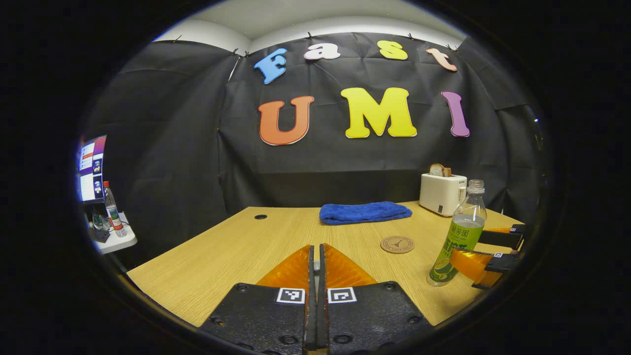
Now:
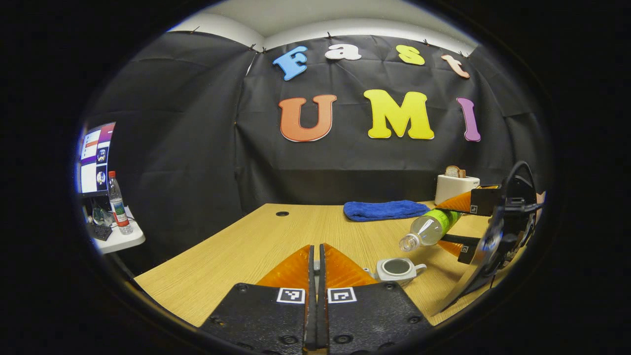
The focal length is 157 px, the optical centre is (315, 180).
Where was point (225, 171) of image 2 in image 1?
[209, 177]
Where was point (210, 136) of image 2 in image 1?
[194, 143]
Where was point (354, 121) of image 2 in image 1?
[331, 121]
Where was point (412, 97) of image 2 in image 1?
[393, 93]
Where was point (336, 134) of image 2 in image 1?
[313, 136]
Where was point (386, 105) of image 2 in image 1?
[364, 103]
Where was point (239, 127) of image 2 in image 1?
[221, 133]
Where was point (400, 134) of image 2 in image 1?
[379, 132]
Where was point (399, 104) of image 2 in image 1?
[378, 102]
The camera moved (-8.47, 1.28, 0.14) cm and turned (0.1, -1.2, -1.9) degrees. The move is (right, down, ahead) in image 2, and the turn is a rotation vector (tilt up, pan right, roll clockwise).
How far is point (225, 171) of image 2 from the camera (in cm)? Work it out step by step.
Same point in image 1: (209, 177)
Lens distortion: too large to triangulate
Depth by eye ≈ 72.5 cm
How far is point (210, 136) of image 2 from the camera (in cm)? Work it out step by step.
Same point in image 1: (194, 143)
Lens distortion: too large to triangulate
Depth by eye ≈ 62.7 cm
